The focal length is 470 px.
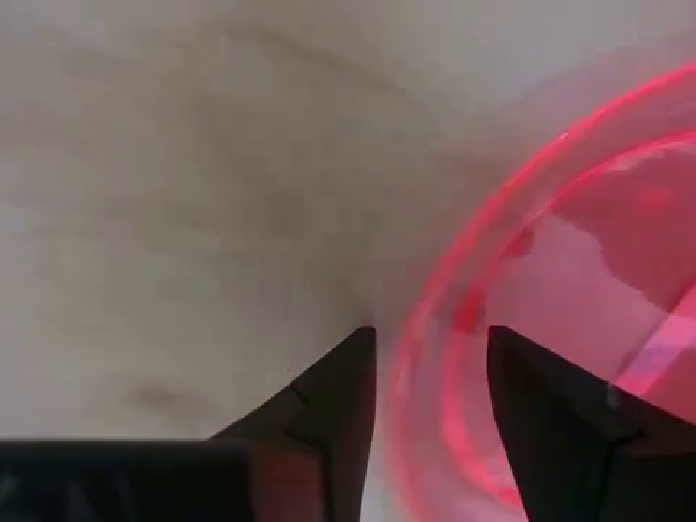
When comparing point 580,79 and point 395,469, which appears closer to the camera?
point 580,79

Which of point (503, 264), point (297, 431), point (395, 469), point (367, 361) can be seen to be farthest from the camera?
point (395, 469)

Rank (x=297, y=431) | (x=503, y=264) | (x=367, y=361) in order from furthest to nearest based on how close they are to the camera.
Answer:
(x=503, y=264) > (x=367, y=361) > (x=297, y=431)

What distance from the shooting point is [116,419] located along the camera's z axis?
12.0 centimetres

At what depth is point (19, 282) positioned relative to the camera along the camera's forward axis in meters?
0.10

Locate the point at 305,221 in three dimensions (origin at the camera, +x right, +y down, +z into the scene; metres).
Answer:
(-0.009, -0.009, 0.102)

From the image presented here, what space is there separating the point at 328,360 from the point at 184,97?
5.6 cm

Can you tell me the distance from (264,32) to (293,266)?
0.154ft

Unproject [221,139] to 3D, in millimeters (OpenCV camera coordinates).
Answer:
(-25, -24, 94)

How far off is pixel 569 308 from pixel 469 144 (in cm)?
5.1

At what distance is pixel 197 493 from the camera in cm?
3.7

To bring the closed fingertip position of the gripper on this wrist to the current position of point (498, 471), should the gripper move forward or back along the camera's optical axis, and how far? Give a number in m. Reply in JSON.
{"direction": "forward", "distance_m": 0.025}

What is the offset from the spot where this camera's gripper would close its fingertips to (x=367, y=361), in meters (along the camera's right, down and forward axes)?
(-0.015, -0.001, -0.021)

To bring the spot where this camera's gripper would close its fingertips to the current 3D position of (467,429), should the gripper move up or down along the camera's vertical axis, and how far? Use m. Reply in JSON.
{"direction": "down", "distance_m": 0.027}

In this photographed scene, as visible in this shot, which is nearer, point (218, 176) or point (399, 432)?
point (218, 176)

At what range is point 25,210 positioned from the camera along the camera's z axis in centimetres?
9.7

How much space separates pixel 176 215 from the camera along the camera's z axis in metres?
0.10

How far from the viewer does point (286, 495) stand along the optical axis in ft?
0.14

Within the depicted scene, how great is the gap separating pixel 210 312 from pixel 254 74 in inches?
2.07

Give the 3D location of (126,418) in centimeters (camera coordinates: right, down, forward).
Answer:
(-5.4, 3.9, 12.0)

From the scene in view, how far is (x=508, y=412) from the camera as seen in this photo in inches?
3.52

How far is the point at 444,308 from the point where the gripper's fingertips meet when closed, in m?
0.01

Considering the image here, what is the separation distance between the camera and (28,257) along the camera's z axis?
0.10 m

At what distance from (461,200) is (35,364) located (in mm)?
103

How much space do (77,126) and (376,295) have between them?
69mm

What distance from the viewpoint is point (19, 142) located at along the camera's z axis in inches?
3.62

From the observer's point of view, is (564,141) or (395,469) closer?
(564,141)
